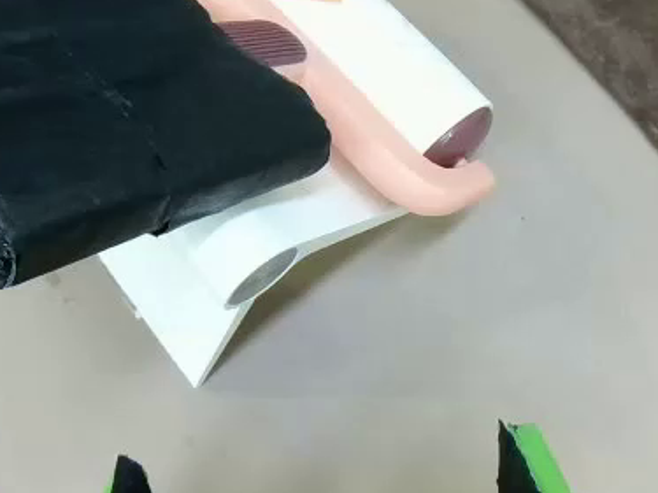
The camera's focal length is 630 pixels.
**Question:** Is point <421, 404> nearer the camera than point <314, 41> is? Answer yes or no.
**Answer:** No

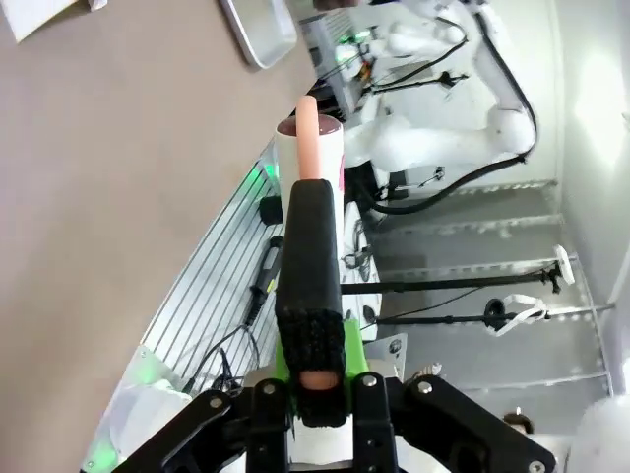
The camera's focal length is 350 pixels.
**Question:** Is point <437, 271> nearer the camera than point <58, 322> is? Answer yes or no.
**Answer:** No

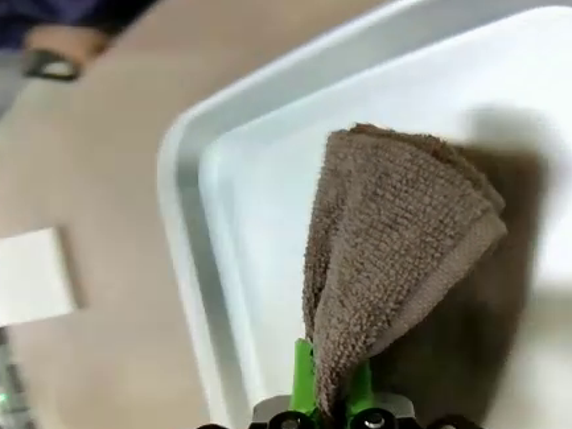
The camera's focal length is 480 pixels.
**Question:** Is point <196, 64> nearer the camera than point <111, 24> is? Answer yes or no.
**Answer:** Yes

